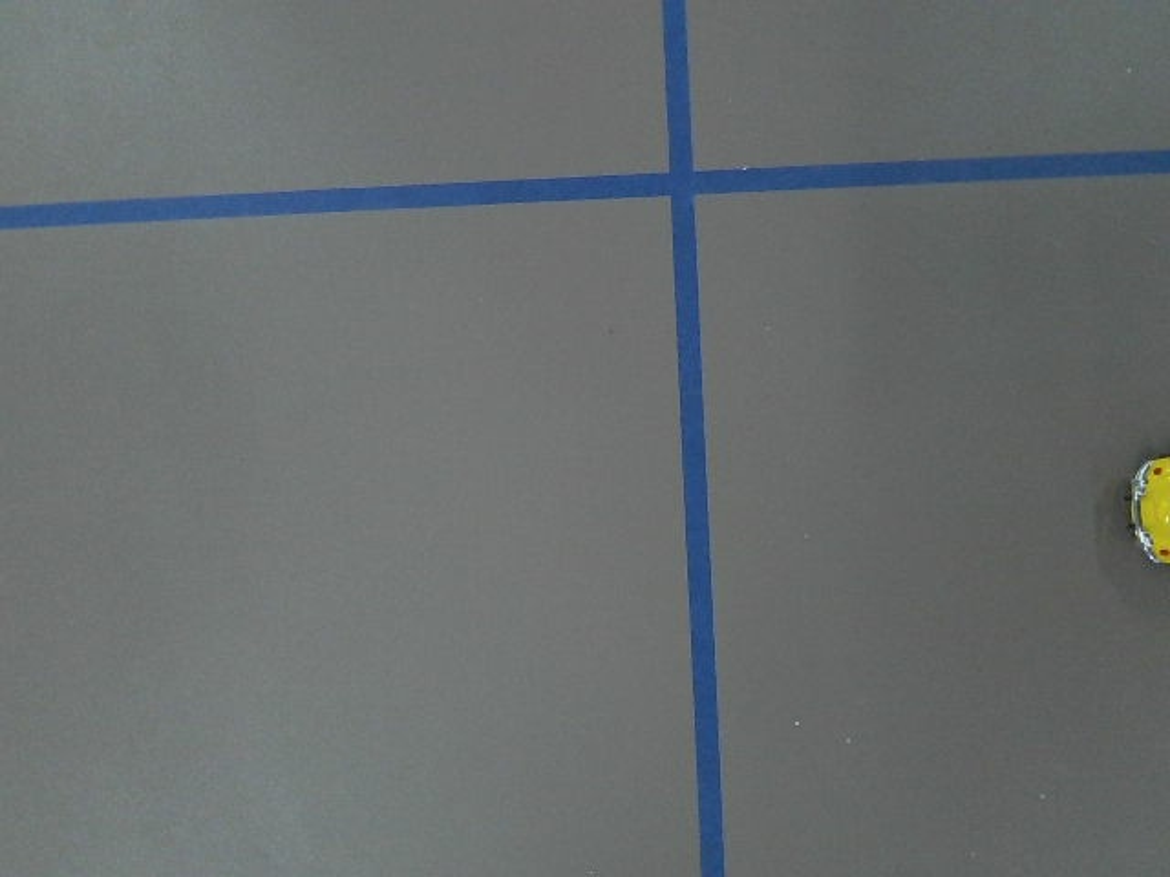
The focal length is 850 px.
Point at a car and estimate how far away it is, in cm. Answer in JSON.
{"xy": [1147, 497], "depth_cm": 34.0}
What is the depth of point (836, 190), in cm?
36.0
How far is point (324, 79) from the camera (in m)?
0.366
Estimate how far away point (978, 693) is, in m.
0.359
